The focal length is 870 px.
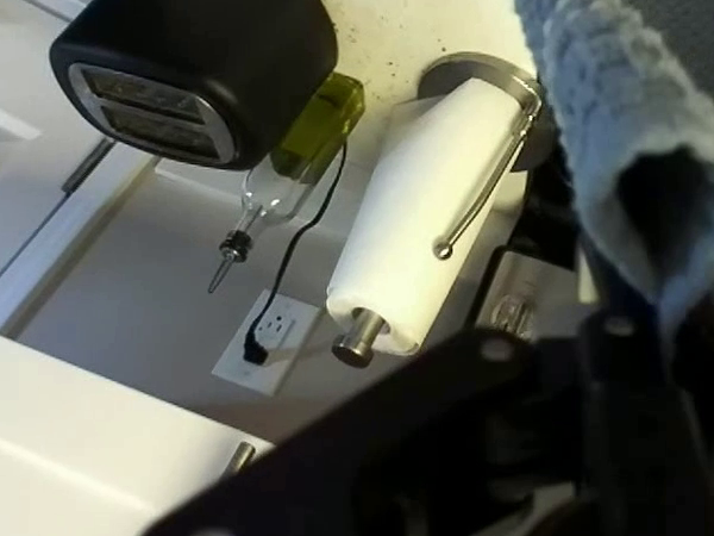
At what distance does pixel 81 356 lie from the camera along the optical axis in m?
1.062

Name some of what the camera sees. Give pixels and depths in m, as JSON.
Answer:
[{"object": "paper towel roll", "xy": [433, 207], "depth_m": 0.840}]

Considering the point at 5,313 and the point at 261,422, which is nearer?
the point at 261,422

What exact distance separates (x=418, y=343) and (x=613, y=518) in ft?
2.450

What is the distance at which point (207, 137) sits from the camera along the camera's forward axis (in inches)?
35.67

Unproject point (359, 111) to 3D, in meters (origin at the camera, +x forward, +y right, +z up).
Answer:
(1.053, 0.005, 0.189)

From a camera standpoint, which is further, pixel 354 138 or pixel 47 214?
pixel 47 214

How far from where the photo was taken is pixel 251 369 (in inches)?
40.51

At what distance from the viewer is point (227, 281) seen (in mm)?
1093

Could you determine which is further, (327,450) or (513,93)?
(513,93)

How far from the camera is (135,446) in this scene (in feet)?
2.115

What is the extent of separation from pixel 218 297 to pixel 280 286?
0.251ft

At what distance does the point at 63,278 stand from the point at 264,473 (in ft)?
3.535

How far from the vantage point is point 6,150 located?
1.222 meters

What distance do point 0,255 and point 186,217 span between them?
0.224m

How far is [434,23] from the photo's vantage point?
89.4cm

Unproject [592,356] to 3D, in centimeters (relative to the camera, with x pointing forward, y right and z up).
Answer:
(12.0, 3.3, -1.3)

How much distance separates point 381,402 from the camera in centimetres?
11.2
